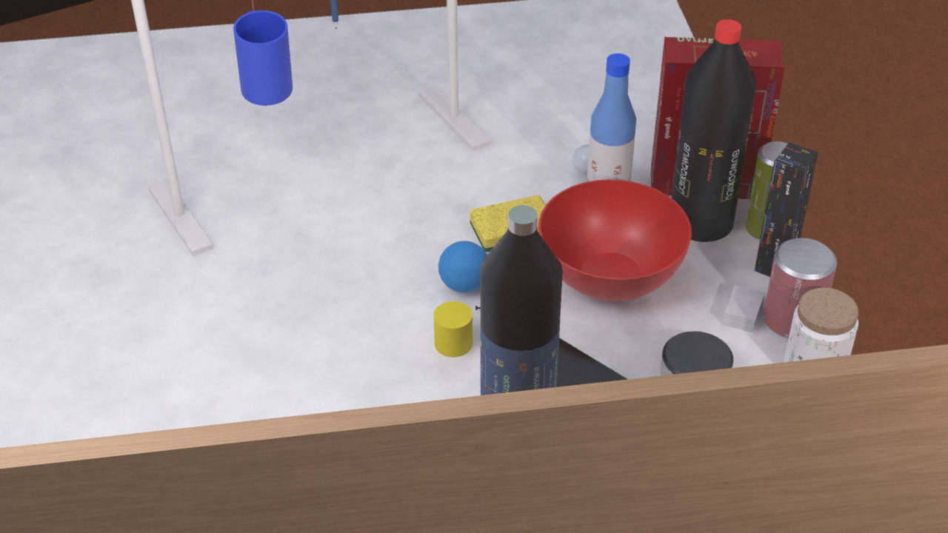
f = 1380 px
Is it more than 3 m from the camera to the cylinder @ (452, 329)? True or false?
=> false
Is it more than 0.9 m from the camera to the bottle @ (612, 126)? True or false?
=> true
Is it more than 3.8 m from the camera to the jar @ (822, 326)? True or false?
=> false
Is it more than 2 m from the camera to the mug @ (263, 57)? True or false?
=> false
